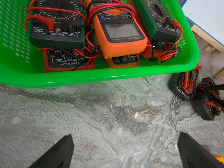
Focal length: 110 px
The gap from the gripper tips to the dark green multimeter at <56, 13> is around 20.5 centimetres.
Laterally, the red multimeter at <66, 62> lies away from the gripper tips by 10.5 centimetres left.
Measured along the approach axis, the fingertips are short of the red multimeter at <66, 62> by 12.6 centimetres.
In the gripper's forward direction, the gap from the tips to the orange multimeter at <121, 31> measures 13.6 centimetres.
